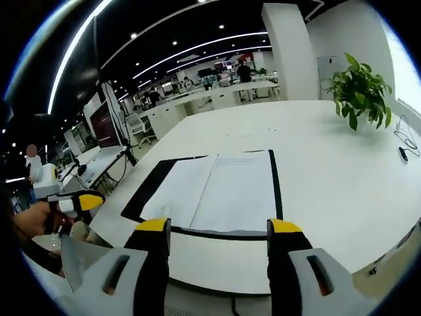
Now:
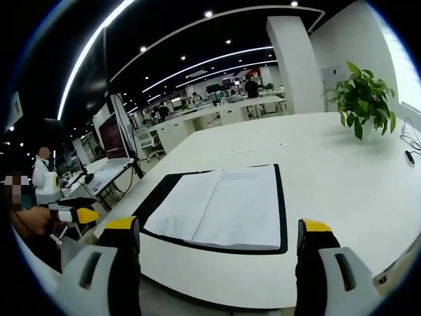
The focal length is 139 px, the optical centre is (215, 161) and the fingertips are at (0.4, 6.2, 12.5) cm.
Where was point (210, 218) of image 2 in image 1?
[206, 205]
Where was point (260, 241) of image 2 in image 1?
[258, 227]
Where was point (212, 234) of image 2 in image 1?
[210, 221]
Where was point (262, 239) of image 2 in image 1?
[259, 226]
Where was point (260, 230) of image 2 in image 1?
[257, 217]
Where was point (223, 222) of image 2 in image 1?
[220, 208]
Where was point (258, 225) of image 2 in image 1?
[255, 211]
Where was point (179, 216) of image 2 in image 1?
[175, 203]
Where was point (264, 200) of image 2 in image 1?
[260, 186]
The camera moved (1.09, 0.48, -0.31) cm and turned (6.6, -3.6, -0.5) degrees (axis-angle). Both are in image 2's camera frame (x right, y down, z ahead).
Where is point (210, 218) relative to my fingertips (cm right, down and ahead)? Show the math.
Same point in image 1: (206, 205)
Lens distortion: small
With the camera's turn undone = (206, 205) rotated by (-6.6, 3.6, 0.5) degrees = (214, 223)
Disparity in y = 223 − 218 = 5 px, too small to triangulate
Depth by eye ≈ 31.9 cm
Right of the camera ≈ -1.4 cm
Down from the camera ≈ 14.0 cm
Offset = (right, down, depth) − fingertips = (-1.4, 14.0, 31.9) − (0.4, 6.2, 12.5) = (-1.8, 7.8, 19.4) cm
Between the fingers? no
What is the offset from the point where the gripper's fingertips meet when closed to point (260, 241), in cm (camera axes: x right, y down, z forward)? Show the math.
Same point in image 1: (258, 227)
Lens distortion: too large to triangulate
Depth by eye ≈ 22.4 cm
Right of the camera ≈ 8.6 cm
Down from the camera ≈ 15.3 cm
Offset = (right, down, depth) − fingertips = (8.6, 15.3, 22.4) − (0.4, 6.2, 12.5) = (8.2, 9.1, 9.9) cm
Between the fingers? no
